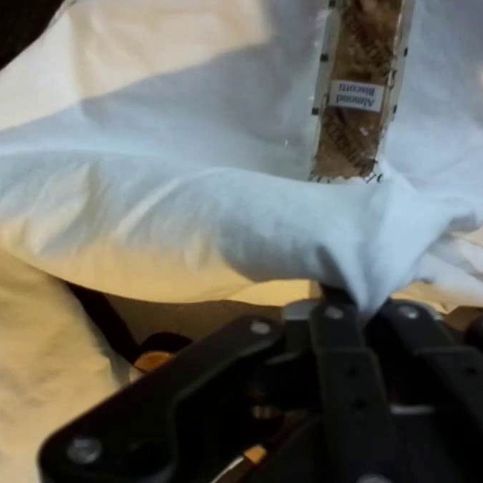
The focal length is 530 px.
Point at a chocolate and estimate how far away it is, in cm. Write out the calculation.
Location: (360, 50)
Edge pixels: (319, 65), (397, 79)
Span in pixels = sqrt((397 - 319)^2 + (79 - 65)^2) = 79 px
Actual span: about 3.6 cm
Depth = focal length * actual span / span in pixels = 530 * 3.6 / 79 = 24.2 cm
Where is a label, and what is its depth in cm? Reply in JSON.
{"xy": [358, 96], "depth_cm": 23.4}
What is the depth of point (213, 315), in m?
0.33
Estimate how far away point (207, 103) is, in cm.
26.3
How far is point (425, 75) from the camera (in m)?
0.25
